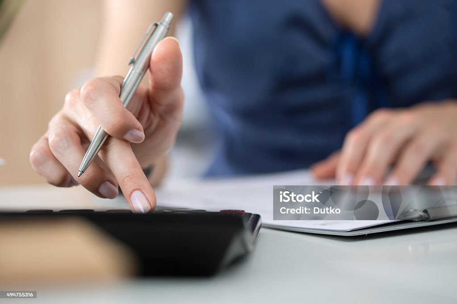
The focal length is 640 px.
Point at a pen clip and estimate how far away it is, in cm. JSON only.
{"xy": [141, 42], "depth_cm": 40.1}
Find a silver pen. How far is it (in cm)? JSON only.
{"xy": [131, 81], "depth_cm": 37.2}
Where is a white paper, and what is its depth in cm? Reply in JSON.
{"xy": [251, 199], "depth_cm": 49.4}
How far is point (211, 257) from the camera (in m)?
0.296
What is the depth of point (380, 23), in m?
0.726
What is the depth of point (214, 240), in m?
0.291
